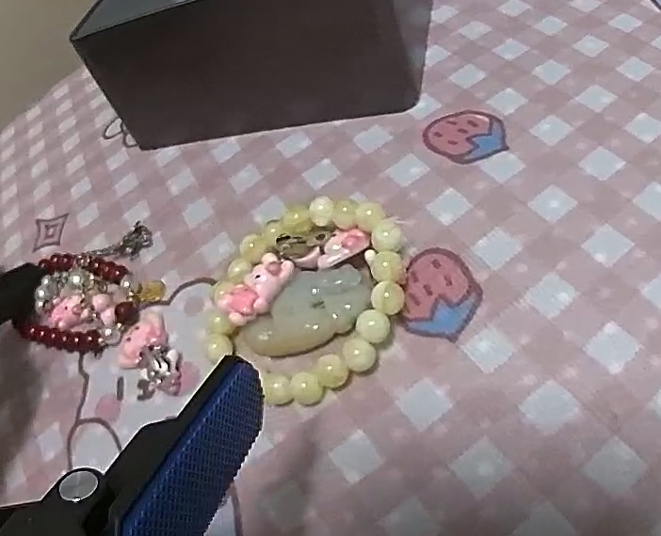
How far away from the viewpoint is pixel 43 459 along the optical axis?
193 mm

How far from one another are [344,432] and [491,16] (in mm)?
197

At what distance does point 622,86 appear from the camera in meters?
0.196

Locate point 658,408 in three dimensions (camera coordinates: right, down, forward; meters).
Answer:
(0.082, 0.039, 0.131)

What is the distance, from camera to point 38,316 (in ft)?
0.752

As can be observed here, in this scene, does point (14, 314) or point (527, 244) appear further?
point (14, 314)

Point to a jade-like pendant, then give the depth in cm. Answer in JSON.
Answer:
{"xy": [308, 317], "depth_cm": 17.8}

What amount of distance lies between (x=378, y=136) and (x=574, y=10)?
0.112 m

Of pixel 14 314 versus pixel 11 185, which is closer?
pixel 14 314

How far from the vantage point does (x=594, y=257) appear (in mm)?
162

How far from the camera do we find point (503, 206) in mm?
184

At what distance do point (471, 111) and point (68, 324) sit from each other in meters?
0.183

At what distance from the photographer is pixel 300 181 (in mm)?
223

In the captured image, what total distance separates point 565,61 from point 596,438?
0.508ft

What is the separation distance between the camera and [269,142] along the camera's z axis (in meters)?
0.244

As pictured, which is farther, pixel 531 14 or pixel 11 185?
pixel 11 185

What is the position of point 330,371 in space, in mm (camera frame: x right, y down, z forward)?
(-1, 29, 164)

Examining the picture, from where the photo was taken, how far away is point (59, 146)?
1.025 feet
